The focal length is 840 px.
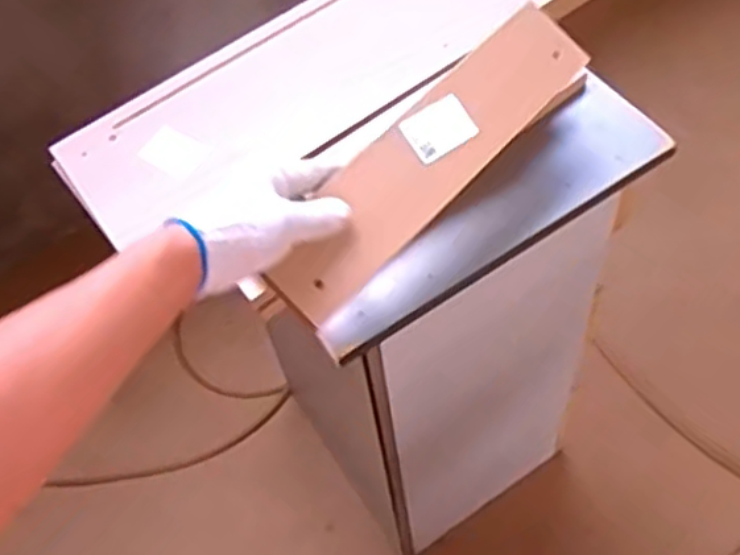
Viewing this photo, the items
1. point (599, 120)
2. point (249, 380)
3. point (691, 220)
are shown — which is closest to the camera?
point (599, 120)

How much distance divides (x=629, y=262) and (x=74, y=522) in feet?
4.070

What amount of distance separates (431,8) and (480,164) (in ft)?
0.752

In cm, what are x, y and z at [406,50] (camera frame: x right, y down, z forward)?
(3.7, -22.7, 81.9)

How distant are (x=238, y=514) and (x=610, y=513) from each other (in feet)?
2.035

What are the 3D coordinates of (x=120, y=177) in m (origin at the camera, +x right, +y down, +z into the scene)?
(-0.239, -0.096, 0.786)

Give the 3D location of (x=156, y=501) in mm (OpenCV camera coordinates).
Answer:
(-376, 388, 1507)

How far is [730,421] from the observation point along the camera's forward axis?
168.0cm

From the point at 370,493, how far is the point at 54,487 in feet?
1.795

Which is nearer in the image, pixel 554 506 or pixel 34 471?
pixel 34 471

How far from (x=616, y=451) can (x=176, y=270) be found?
104.7 cm

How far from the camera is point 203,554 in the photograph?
4.816ft

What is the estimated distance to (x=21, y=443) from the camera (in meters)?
0.468

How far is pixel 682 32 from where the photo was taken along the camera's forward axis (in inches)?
79.21

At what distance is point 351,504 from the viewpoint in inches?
59.51

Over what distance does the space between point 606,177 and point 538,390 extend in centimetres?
42.3

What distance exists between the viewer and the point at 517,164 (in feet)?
2.700

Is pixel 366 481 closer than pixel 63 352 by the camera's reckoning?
No

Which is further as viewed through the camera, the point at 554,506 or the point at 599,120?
the point at 554,506

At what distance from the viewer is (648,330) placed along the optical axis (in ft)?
5.955

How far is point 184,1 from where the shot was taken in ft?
4.883

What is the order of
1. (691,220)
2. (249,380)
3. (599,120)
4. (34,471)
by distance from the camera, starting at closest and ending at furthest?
(34,471) < (599,120) < (249,380) < (691,220)

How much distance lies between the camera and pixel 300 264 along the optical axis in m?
0.623
